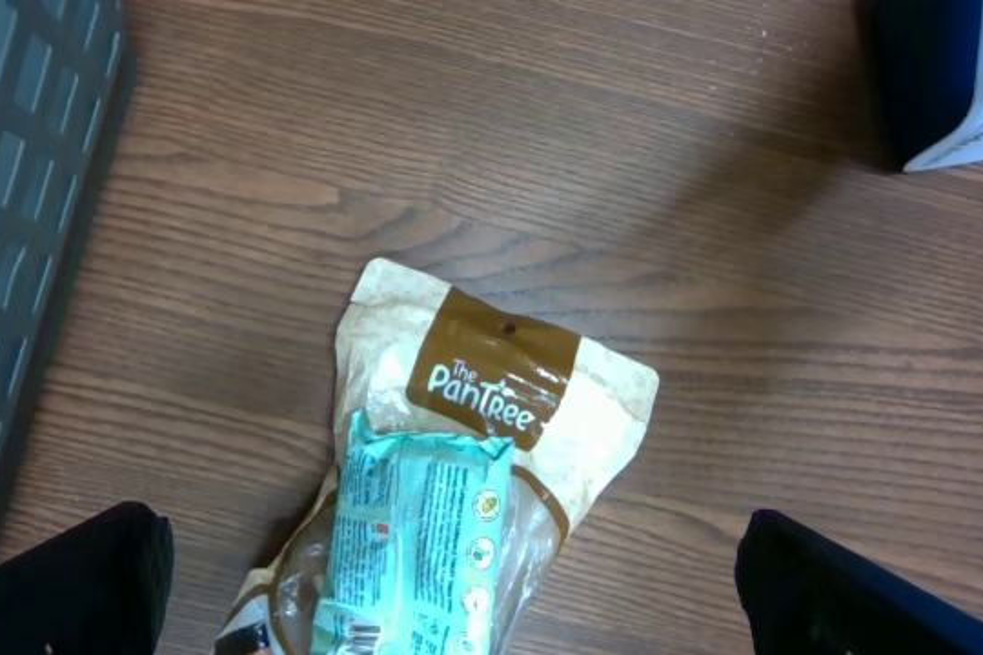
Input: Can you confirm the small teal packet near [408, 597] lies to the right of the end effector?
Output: no
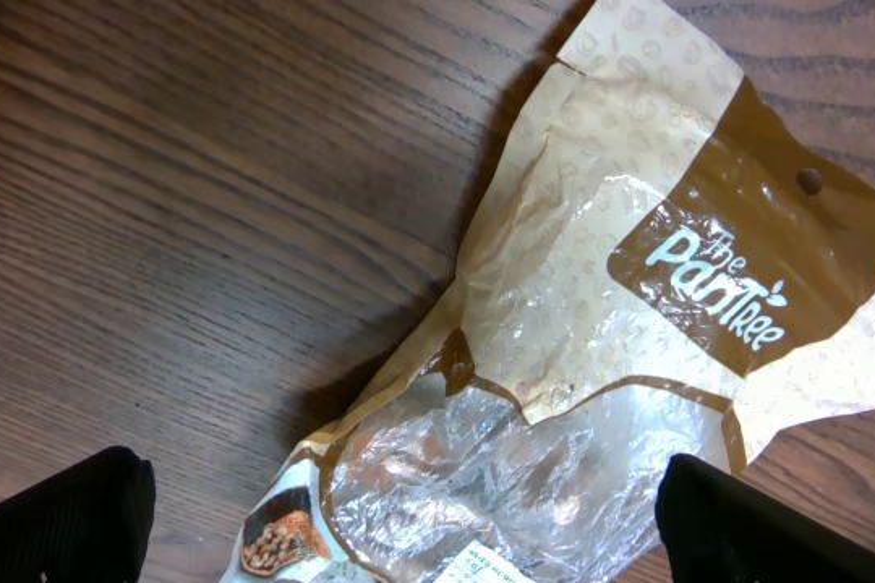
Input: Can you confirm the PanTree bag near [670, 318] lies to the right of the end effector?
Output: yes
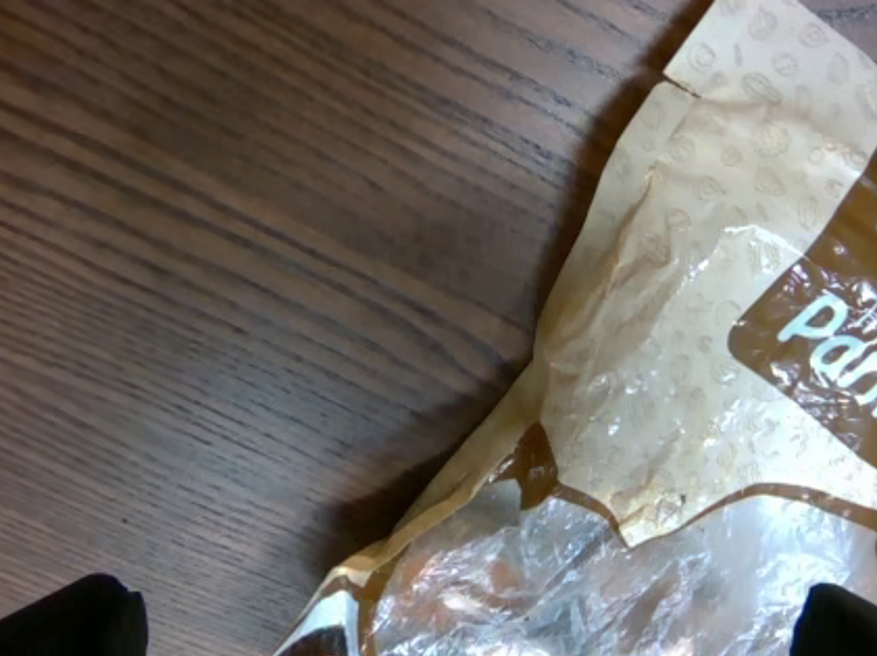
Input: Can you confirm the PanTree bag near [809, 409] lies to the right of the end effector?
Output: yes
